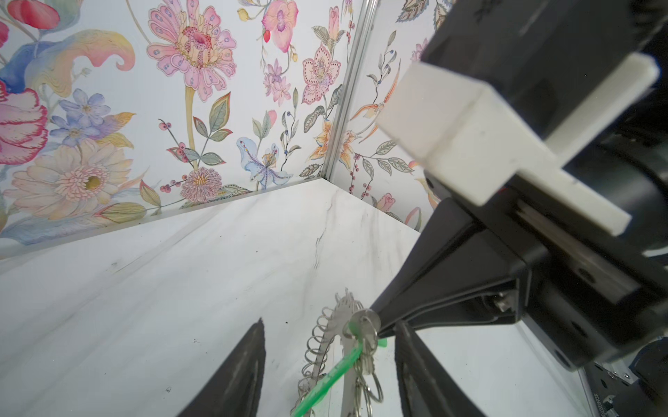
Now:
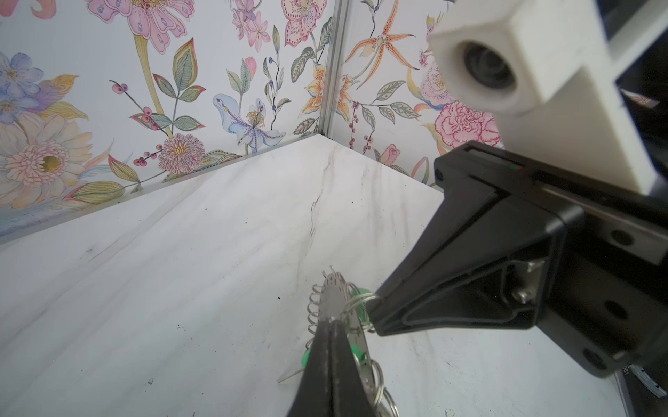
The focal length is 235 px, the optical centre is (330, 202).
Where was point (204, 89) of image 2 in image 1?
[231, 132]
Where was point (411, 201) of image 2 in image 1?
[405, 245]
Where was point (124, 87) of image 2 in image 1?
[168, 125]
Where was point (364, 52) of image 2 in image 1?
[367, 114]
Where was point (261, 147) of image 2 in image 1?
[270, 185]
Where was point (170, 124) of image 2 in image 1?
[197, 158]
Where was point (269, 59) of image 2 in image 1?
[288, 113]
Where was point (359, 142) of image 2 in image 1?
[358, 189]
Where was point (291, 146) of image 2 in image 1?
[297, 186]
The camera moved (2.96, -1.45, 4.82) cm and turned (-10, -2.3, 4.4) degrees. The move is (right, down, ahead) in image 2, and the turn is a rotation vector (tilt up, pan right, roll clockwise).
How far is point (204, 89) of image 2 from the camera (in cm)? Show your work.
Same point in image 1: (231, 132)
Lens distortion: small, but non-square pixels can throw off triangulation
Estimated depth ≈ 46.0 cm
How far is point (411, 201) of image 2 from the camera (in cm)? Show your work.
Same point in image 1: (405, 245)
Lens distortion: small
Corrected for the turn = (405, 245) rotated by (10, 2.3, -4.4) degrees = (416, 198)
Disparity in x = 416 − 411 = 5 px, too small to triangulate
Estimated depth ≈ 54.8 cm
